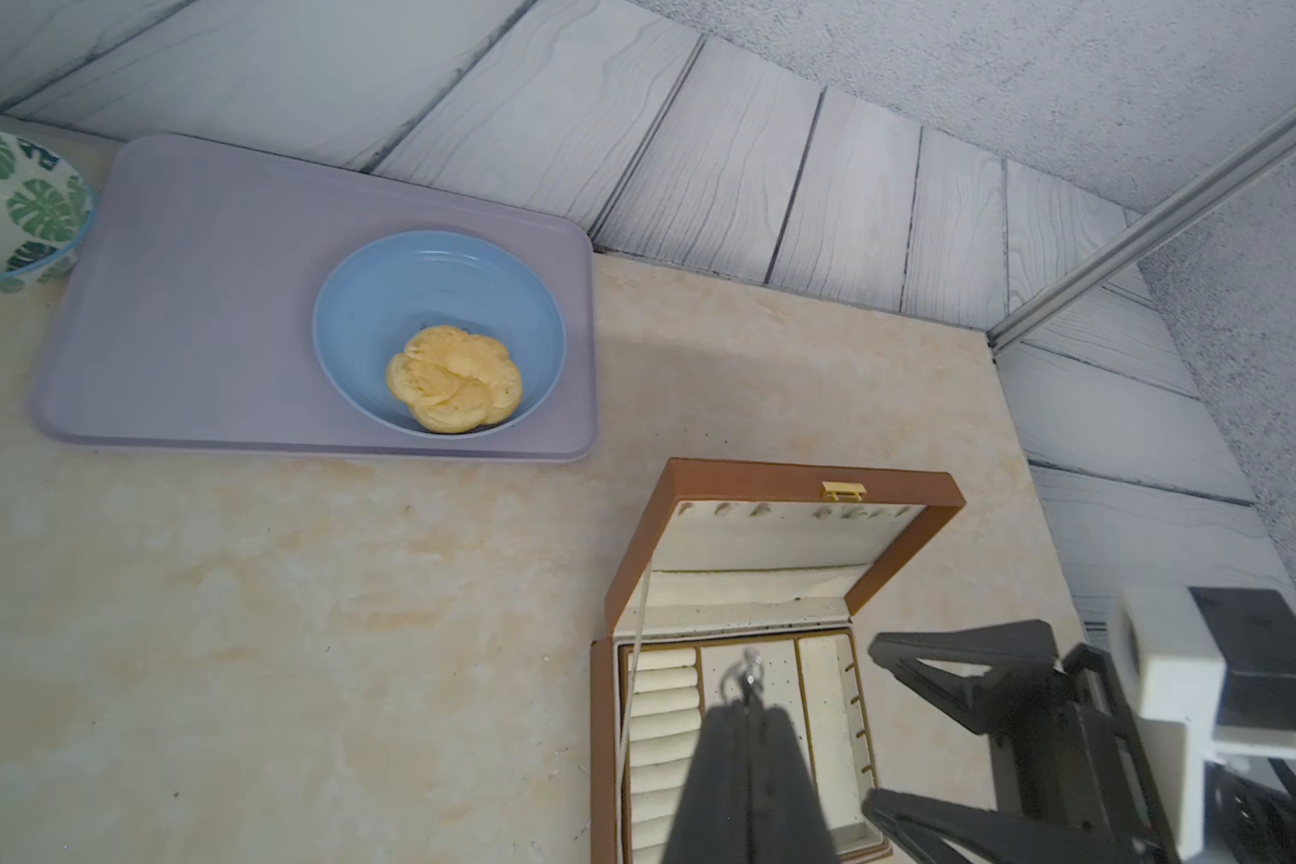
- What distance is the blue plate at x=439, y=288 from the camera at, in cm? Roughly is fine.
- 53 centimeters.
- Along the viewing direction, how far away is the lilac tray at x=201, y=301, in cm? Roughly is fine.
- 44 centimeters.
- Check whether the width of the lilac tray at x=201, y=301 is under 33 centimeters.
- Yes.
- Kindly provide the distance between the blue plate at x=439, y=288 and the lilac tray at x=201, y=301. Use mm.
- 167 millimeters.
